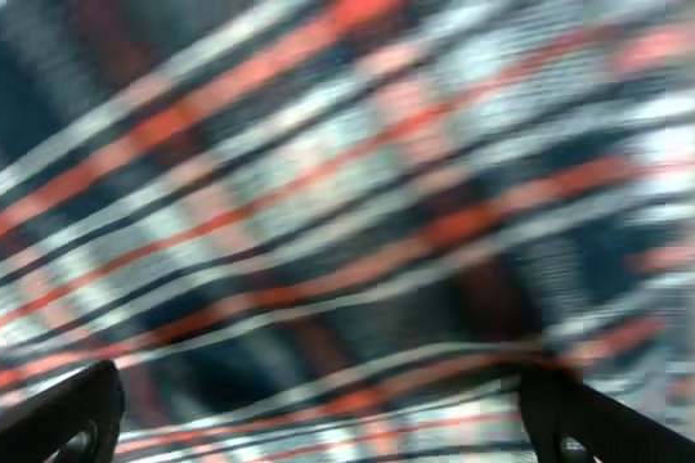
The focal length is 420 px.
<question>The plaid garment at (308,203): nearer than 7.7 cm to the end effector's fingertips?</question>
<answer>Yes</answer>
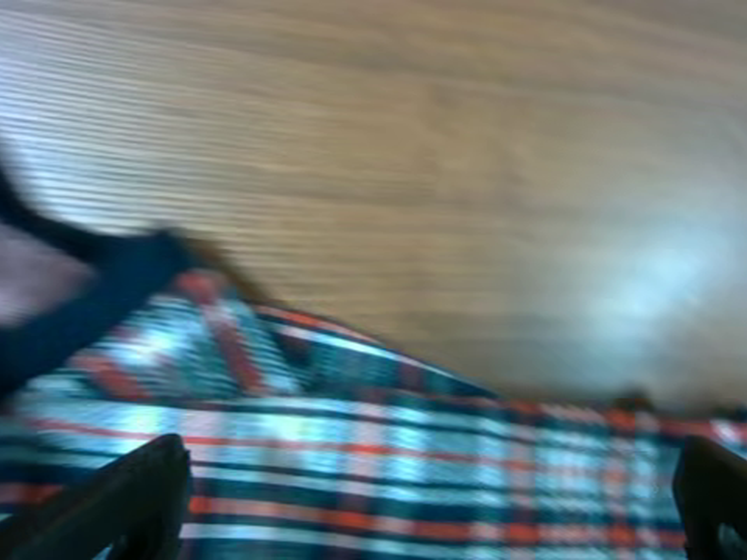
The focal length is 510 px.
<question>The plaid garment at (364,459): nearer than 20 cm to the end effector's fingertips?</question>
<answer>Yes</answer>
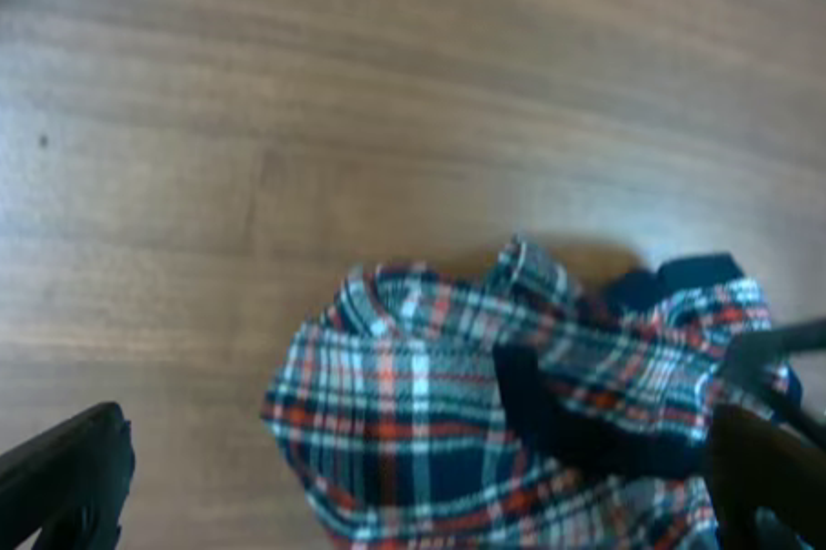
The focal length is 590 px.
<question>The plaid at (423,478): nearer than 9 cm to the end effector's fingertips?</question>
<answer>No</answer>
